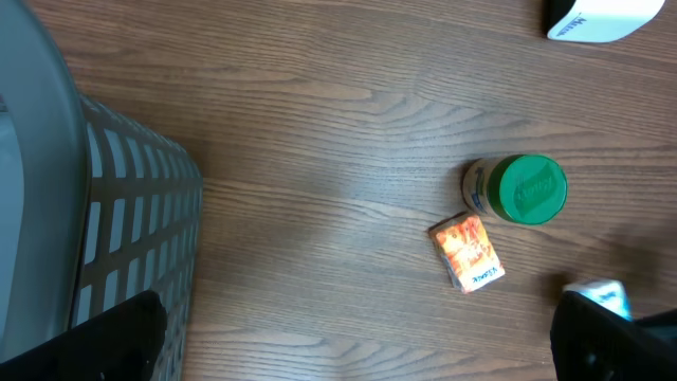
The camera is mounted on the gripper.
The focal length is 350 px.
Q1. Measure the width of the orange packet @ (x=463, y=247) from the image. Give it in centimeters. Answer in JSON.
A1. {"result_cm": 5}

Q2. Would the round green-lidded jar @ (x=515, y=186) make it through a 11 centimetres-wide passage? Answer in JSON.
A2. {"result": true}

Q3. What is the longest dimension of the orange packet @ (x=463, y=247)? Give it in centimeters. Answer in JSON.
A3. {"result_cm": 8}

